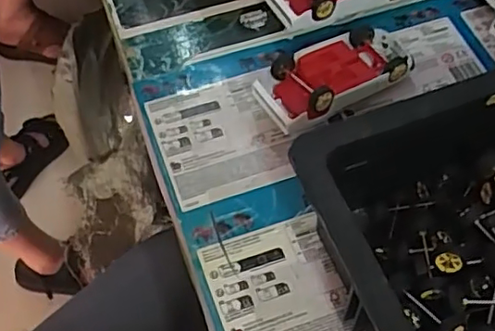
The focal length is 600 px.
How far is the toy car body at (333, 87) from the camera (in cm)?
48.3
